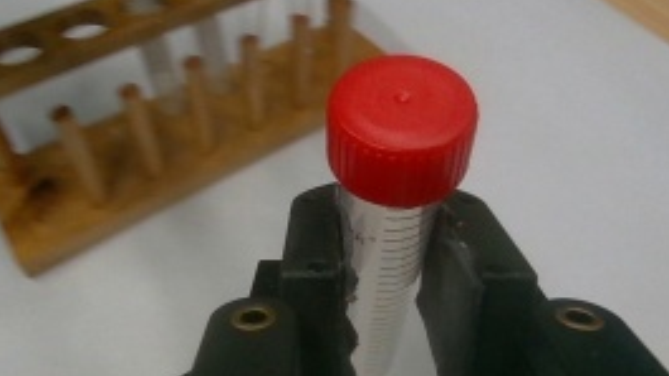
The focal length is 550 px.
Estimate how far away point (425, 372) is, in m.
0.24
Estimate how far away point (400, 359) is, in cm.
23.9
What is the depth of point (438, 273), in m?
0.09
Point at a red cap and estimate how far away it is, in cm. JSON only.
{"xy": [402, 112], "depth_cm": 6.7}
